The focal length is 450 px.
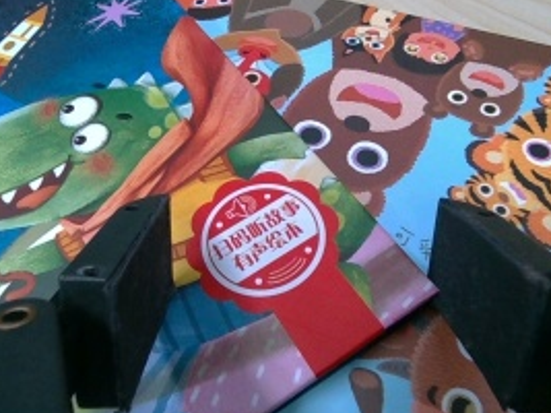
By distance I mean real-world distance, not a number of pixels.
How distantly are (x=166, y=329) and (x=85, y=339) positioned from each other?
2.6 cm

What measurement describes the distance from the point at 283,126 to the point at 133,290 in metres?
0.075

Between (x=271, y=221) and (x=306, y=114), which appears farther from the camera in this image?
(x=306, y=114)

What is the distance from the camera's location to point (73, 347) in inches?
2.60

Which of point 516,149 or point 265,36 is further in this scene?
point 265,36

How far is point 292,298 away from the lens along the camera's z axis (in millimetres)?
105

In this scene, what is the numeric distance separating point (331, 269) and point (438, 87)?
7.1cm

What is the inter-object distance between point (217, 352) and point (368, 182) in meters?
0.061

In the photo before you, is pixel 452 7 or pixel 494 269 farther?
pixel 452 7

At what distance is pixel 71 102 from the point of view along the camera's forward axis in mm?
143

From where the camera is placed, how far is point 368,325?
0.100 meters

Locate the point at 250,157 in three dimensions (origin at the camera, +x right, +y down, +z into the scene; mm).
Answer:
(-7, -14, 126)

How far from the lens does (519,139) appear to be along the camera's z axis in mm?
126

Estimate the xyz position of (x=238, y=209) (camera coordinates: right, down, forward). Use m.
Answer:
(-0.010, 0.001, 0.118)

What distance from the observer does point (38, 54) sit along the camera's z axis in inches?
6.14

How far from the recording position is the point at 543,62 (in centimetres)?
14.0

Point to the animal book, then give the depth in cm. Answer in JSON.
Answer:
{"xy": [483, 120], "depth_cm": 13.1}

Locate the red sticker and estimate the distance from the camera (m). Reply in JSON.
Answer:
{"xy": [265, 242], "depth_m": 0.113}

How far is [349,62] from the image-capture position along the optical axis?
14.8cm
